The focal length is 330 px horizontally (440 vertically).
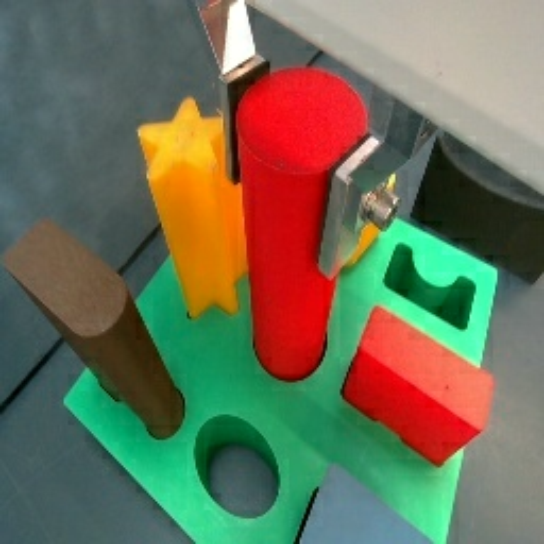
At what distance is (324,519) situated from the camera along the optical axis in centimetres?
13.9

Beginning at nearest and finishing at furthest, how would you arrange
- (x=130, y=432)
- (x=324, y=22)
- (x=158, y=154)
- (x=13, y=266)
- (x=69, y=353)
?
(x=324, y=22) → (x=13, y=266) → (x=158, y=154) → (x=130, y=432) → (x=69, y=353)

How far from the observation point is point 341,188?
11.1 centimetres

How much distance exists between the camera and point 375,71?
0.071 meters

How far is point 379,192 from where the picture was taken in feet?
0.362

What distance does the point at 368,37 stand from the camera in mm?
69

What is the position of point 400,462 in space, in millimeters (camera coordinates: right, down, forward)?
(80, 83, 195)

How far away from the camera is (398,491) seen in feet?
0.617

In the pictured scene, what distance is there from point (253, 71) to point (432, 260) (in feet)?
0.626

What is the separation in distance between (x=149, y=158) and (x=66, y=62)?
0.199 meters

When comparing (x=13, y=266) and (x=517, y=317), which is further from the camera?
(x=517, y=317)

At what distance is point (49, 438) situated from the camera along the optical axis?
258 mm

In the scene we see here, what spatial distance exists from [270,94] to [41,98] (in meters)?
0.263

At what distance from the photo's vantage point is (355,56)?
7.3 centimetres

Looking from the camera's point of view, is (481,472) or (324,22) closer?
(324,22)

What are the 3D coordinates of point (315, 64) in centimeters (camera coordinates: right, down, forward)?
(7.5, -23.5, 49.5)

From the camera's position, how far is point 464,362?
168 millimetres

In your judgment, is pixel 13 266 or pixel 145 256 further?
pixel 145 256

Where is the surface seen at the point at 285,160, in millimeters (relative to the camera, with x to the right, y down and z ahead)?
(7, -31, 120)

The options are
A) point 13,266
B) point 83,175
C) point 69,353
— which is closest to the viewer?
point 13,266

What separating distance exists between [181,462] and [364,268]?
16.6 centimetres

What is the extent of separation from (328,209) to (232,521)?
143 mm

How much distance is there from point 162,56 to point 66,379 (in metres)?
0.264
